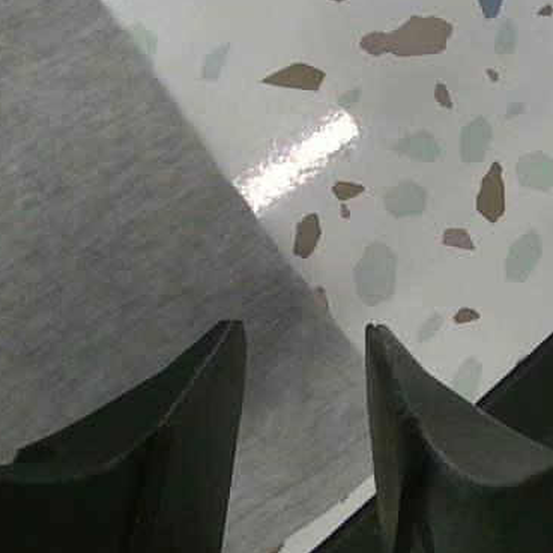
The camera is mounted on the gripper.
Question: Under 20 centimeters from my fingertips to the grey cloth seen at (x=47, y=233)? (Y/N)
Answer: Y

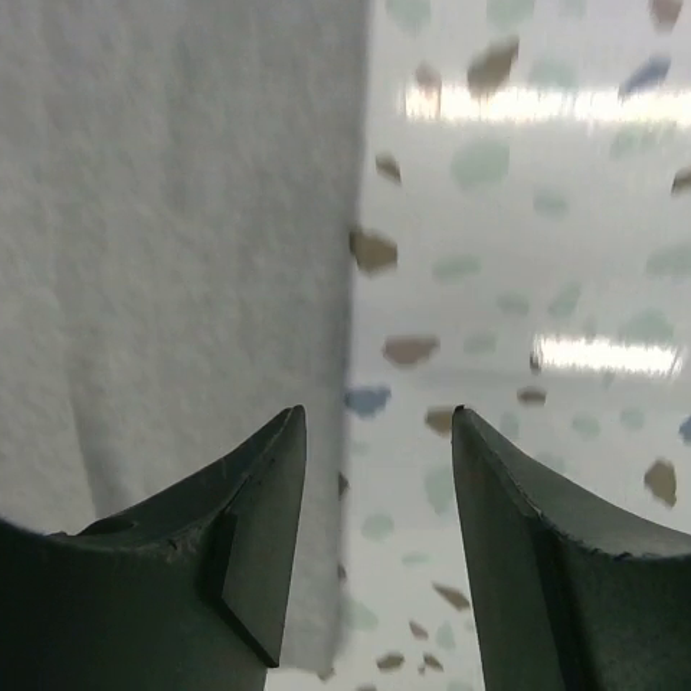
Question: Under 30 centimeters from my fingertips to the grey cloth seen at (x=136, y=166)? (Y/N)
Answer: Y

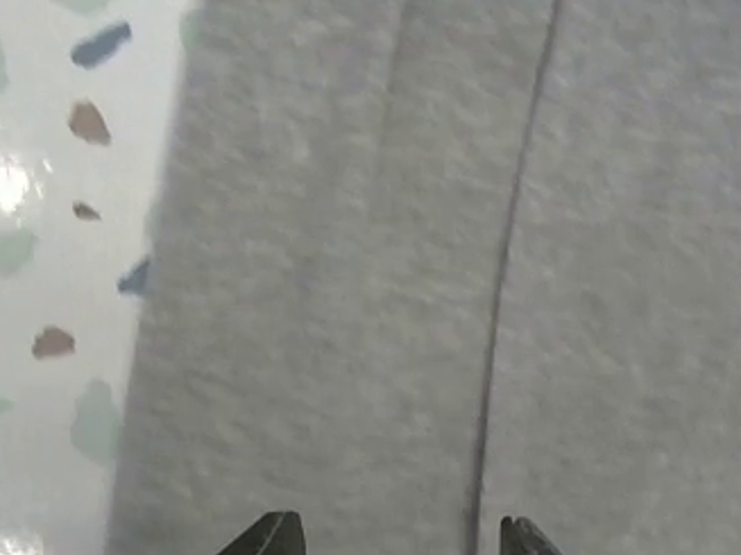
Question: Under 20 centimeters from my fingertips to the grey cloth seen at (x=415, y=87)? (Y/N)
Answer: Y

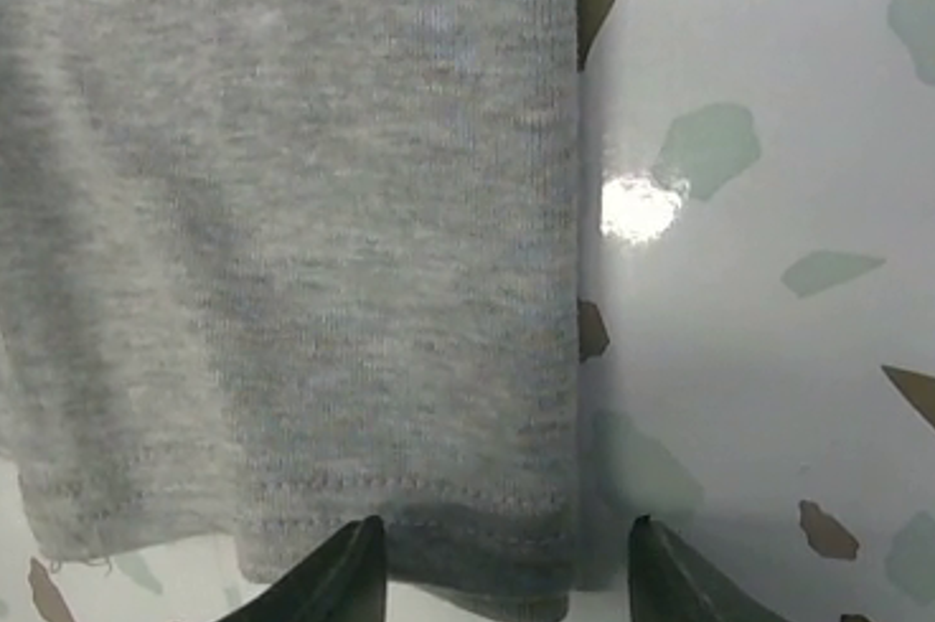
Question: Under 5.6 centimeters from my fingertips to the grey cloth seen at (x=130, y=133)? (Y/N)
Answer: N

